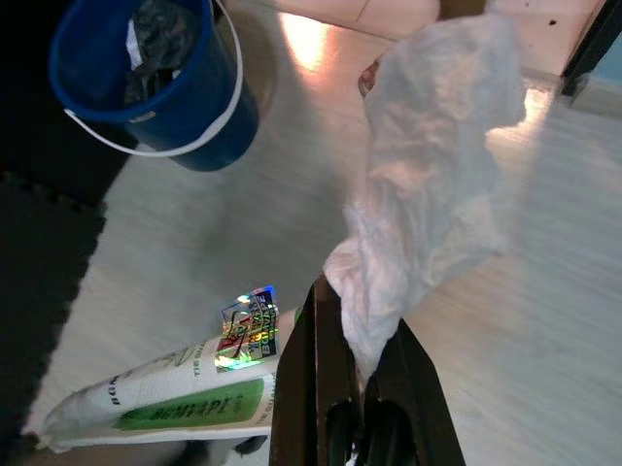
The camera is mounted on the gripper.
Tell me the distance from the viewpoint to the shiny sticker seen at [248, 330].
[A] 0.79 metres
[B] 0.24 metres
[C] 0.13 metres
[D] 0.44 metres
C

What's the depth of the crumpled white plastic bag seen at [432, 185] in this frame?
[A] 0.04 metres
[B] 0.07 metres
B

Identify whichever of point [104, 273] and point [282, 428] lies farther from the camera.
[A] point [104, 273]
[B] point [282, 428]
A

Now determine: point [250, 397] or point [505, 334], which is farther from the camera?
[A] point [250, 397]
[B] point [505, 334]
B

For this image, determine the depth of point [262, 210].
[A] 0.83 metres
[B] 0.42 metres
A

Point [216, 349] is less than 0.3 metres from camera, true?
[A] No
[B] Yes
B

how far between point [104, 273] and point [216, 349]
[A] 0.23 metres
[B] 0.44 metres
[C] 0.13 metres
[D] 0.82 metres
D

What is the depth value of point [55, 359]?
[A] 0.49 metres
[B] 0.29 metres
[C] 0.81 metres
C

